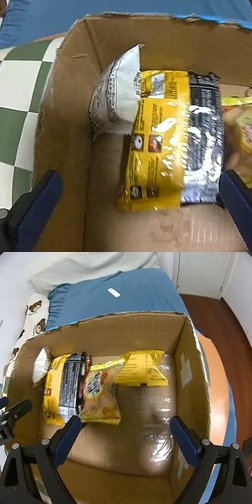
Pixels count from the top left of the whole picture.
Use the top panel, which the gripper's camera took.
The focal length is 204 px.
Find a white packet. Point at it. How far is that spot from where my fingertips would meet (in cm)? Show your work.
Where the fingertips would meet: at (138, 164), depth ≈ 13.1 cm
White packet: at (115, 94), depth ≈ 18.3 cm
Forward = object depth − fingertip depth = 18.3 − 13.1 = 5.2 cm
Right of the fingertips ≈ -2.0 cm
Down from the fingertips ≈ -5.1 cm
Straight-line distance = √(forward² + right² + down²) = √(5.2² + (-2.0)² + (-5.1)²) = 7.6 cm
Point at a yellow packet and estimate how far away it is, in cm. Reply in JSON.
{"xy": [162, 140], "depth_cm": 19.1}
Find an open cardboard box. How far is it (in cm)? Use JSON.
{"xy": [205, 44], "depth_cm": 18.7}
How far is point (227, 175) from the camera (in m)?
0.10
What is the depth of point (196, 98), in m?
0.20
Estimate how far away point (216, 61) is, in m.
0.21
